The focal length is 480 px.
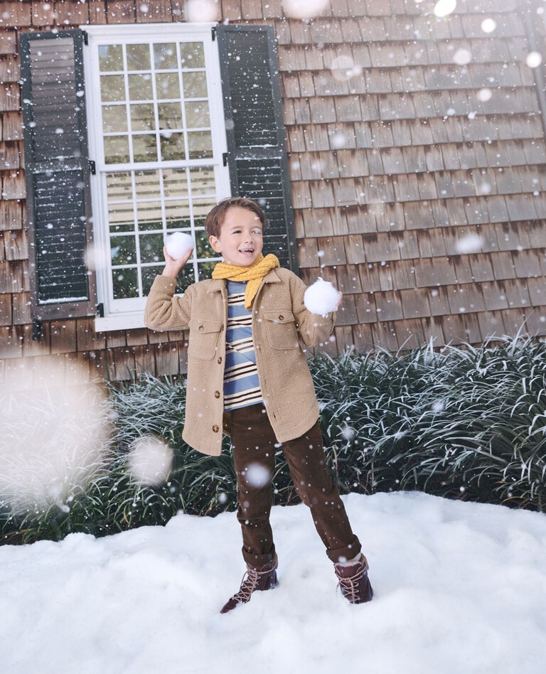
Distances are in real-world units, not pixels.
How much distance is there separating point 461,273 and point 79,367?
3172 mm

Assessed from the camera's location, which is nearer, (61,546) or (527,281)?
(61,546)

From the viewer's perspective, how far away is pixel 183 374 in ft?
12.3

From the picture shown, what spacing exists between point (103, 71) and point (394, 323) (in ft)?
10.4

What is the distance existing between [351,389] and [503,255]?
2.09m

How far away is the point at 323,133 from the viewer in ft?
13.2

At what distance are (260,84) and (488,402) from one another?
3.06 meters

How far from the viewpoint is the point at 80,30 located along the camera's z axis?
12.6 feet

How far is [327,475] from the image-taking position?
1.63 metres

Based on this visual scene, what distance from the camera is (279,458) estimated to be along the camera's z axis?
264 cm

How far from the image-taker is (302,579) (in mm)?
1777

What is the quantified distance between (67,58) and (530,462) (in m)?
4.27

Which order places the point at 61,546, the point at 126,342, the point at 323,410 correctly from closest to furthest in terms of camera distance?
the point at 61,546 → the point at 323,410 → the point at 126,342

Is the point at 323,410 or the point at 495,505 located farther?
the point at 323,410

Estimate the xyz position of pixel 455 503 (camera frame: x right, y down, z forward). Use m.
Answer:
(0.88, 0.80, 2.33)

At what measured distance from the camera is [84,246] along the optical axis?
12.1 feet

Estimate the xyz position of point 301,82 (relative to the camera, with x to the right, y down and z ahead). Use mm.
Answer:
(234, -2121, 4023)

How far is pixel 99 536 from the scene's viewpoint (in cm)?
245

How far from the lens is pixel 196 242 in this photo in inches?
159

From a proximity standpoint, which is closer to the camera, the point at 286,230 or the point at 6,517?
the point at 6,517

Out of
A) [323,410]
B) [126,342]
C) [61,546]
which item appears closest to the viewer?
[61,546]

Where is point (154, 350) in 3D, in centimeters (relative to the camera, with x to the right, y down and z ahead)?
(-92, 10, 375)

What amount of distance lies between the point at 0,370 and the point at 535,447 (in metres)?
3.54
